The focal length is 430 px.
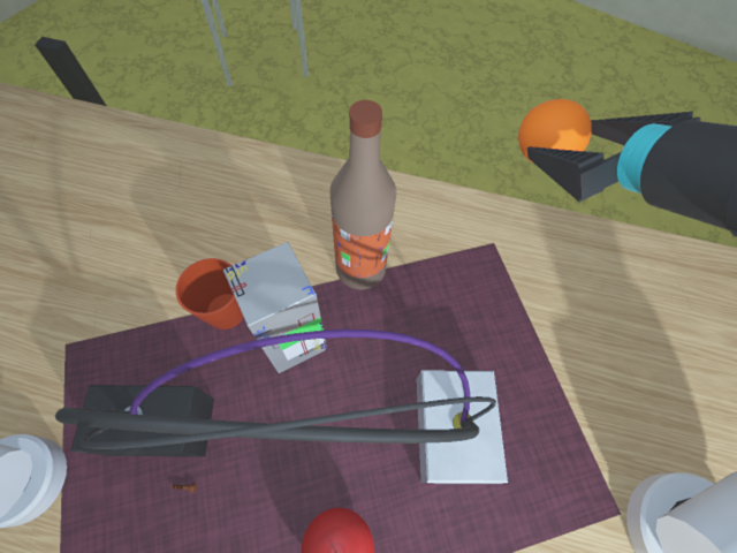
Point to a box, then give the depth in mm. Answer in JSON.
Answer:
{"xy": [278, 303], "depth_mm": 422}

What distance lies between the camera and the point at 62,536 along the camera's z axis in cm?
49.2

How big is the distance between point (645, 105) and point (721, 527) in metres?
2.341

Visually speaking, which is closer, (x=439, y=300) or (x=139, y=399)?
(x=139, y=399)

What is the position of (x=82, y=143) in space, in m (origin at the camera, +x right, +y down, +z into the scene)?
(-0.495, -0.230, 0.746)

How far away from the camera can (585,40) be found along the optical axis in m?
2.385

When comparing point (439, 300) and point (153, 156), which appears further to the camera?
point (153, 156)

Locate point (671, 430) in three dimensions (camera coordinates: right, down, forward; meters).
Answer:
(0.397, 0.201, 0.565)

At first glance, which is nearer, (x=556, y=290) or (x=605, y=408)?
(x=605, y=408)

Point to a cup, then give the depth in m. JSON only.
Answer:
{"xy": [209, 294], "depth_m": 0.607}

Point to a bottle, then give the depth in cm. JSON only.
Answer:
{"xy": [363, 203], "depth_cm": 46.0}

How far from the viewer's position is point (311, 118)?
206.8cm

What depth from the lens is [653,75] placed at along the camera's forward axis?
227.7 cm

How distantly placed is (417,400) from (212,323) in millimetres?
288

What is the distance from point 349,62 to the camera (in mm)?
2248

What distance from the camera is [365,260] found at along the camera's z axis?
1.836ft

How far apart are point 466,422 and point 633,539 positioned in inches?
9.32

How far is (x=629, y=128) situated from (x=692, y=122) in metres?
0.095

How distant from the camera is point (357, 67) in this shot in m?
2.234

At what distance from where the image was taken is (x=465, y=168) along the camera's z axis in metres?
1.960
